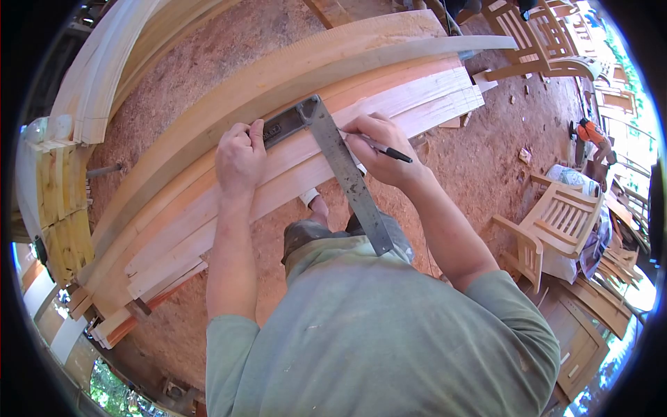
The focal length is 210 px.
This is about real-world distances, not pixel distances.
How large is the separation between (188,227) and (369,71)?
1.652 feet

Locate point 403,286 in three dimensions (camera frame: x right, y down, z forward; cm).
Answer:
(10.3, 12.1, 31.3)

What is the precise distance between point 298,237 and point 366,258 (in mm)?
275

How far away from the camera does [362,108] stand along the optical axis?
35.3cm

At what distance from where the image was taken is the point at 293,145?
35.5cm

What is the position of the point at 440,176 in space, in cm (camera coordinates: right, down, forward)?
(71.0, -23.9, 136.0)

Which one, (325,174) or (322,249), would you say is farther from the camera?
(322,249)

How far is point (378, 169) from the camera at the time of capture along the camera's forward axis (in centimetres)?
29.6

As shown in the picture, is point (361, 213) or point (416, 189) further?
point (361, 213)

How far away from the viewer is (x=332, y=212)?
1.353m

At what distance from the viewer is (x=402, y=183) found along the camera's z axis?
0.307 metres

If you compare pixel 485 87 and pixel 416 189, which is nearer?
pixel 416 189

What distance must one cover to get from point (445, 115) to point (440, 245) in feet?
0.870

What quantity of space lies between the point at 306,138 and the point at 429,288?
32.1cm

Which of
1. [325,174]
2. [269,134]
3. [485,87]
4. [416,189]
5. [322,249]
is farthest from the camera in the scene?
[485,87]

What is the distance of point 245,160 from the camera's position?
302mm

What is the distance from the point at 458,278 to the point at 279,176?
14.87 inches

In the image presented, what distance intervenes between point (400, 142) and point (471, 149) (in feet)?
4.585

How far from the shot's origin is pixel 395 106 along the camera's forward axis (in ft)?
1.168

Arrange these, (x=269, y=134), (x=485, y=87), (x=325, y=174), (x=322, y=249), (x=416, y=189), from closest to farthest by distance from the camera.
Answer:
(x=416, y=189)
(x=269, y=134)
(x=325, y=174)
(x=322, y=249)
(x=485, y=87)

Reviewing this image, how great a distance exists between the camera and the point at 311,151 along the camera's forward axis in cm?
36.2

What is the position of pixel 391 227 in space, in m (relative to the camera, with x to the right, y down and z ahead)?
(0.178, 0.057, 0.709)

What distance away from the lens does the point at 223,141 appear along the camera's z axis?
0.300 meters
